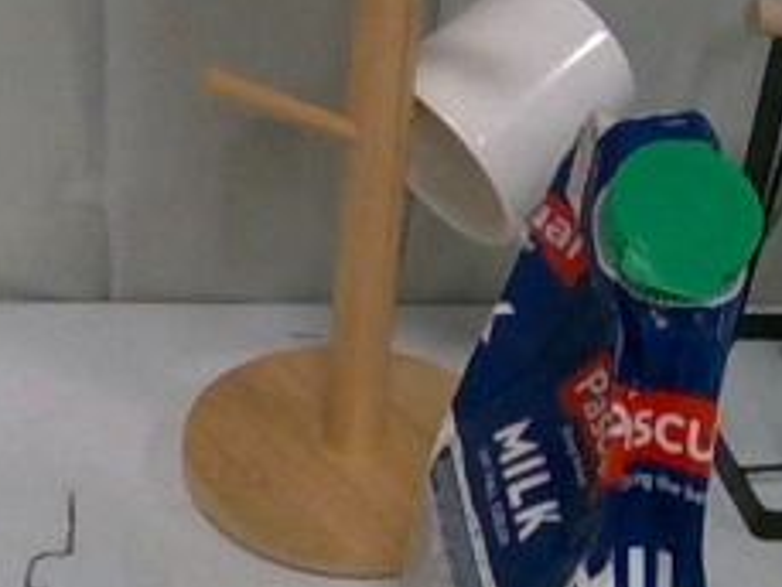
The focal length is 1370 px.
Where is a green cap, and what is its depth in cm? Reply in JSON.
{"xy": [677, 216], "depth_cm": 25.8}
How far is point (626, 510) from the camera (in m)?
0.270
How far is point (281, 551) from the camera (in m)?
0.462
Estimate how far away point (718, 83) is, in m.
0.536
